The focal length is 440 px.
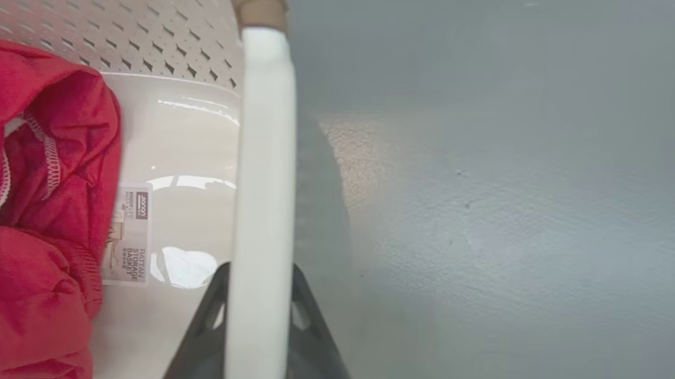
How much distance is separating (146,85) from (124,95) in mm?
12

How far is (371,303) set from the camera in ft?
0.755

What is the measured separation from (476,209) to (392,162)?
49 millimetres

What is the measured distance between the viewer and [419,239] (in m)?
0.233

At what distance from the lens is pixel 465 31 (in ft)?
0.804

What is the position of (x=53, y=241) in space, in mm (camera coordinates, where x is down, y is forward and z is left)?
(22, 180, 128)

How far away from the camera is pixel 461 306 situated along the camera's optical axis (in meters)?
0.228

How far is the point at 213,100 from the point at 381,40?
9.4cm

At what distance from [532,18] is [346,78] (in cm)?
9.3

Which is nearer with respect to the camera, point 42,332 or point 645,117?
point 42,332

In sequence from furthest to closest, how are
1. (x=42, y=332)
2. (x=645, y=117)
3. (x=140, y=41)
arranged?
(x=645, y=117), (x=140, y=41), (x=42, y=332)

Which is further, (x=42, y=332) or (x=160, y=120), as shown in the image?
(x=160, y=120)

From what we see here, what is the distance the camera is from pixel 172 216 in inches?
8.37

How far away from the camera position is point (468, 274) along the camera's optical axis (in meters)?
0.230

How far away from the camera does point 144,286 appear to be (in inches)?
8.11

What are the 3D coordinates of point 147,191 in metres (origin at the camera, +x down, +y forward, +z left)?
(0.000, 0.213, 0.096)

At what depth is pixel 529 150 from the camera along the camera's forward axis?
23.5 cm

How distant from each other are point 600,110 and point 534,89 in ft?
0.105

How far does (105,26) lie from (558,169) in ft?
0.715

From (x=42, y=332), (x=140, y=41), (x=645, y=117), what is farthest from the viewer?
(x=645, y=117)

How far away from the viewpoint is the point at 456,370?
0.731 feet

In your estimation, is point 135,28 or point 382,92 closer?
point 135,28

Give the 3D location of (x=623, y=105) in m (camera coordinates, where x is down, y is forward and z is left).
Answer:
(-0.039, 0.234, -0.135)
